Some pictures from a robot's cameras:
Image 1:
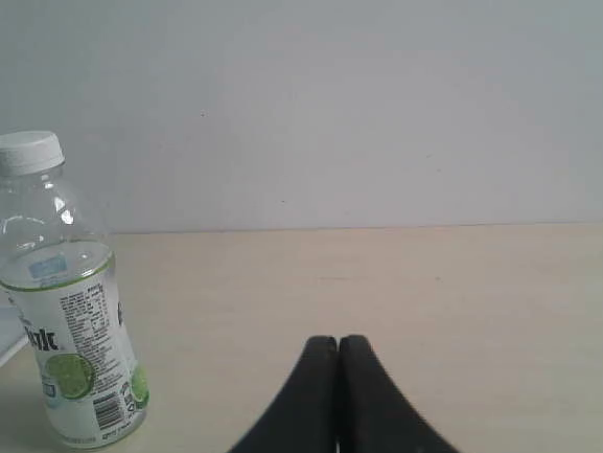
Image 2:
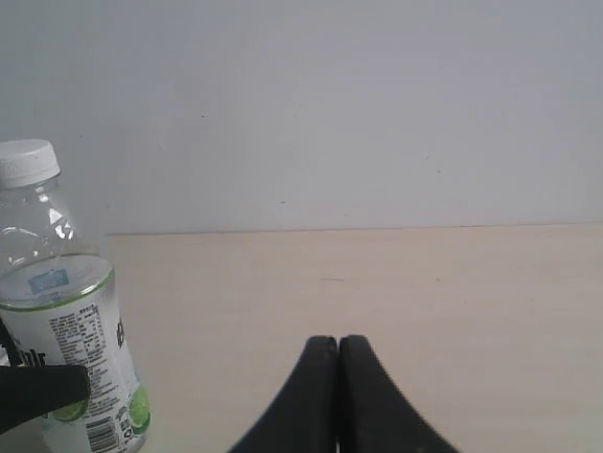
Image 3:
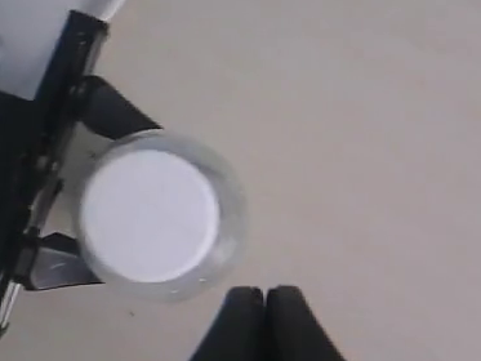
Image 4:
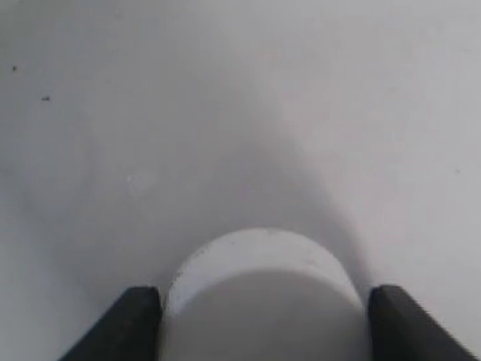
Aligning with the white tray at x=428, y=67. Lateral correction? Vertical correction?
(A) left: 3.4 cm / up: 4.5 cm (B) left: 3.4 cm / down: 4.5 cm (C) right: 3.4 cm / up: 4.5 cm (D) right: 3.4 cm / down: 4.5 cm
(C)
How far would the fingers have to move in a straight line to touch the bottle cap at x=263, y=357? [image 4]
0.7 cm
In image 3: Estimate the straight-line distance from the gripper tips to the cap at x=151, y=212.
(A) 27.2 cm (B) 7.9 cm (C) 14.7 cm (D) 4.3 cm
(B)
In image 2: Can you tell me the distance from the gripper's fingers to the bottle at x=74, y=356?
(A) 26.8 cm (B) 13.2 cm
(A)
